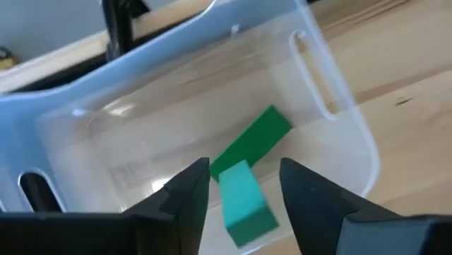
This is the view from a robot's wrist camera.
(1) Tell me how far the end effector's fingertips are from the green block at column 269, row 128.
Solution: 8.3 centimetres
